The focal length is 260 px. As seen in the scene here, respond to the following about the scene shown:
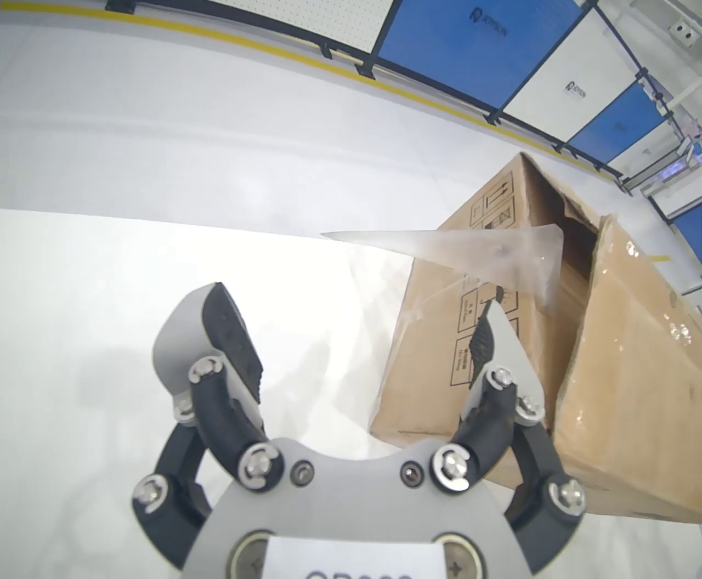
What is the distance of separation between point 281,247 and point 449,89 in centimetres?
266.2

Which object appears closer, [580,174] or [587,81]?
[587,81]

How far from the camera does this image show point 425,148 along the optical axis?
1.739m

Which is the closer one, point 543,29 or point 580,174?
point 543,29

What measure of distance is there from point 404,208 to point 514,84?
205.0cm

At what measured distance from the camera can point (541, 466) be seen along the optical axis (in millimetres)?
71

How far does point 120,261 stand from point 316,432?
0.214 meters

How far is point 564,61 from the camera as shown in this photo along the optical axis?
2.076 m

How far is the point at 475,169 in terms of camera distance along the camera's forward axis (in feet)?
6.275

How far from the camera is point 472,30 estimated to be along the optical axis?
176.1 centimetres

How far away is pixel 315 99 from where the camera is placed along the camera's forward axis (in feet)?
4.814

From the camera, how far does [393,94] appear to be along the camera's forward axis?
189.9 cm

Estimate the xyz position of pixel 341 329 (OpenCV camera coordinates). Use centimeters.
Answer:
(-1.5, 4.0, 26.3)

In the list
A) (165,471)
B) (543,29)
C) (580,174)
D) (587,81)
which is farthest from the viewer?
(580,174)

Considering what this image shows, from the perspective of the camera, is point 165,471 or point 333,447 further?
point 333,447

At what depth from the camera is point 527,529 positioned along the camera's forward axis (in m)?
0.055

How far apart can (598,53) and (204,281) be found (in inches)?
141.73

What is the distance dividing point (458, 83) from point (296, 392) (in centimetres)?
278.4

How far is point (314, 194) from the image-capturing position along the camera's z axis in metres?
1.140

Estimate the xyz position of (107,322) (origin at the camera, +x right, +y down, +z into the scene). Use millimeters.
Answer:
(-187, 24, 186)

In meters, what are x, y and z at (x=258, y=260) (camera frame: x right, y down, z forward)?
(-0.097, -0.029, 0.256)

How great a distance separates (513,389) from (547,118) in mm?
3747

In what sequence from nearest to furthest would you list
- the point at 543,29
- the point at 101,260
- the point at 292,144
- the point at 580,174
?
the point at 101,260, the point at 292,144, the point at 543,29, the point at 580,174
